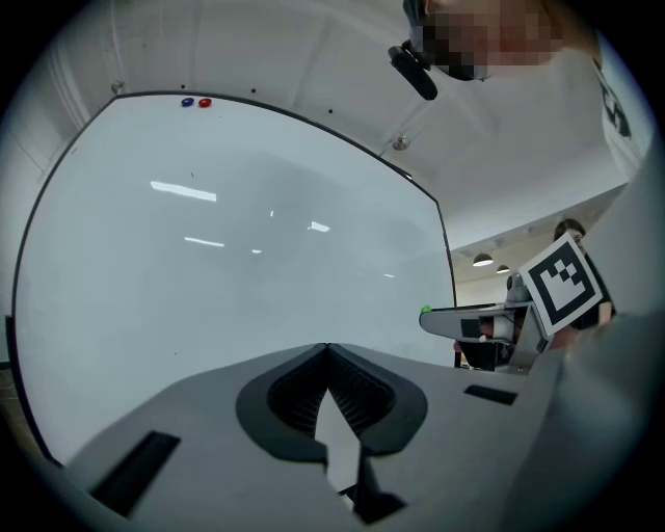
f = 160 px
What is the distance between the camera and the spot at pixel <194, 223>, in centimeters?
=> approximately 16.4 cm
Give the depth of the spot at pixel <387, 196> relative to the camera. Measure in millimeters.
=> approximately 379 mm
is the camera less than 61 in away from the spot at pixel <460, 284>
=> no
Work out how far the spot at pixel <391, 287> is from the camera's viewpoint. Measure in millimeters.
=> approximately 313 mm
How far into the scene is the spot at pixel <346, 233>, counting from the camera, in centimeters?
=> approximately 28.2 cm
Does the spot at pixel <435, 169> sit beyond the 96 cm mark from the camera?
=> yes
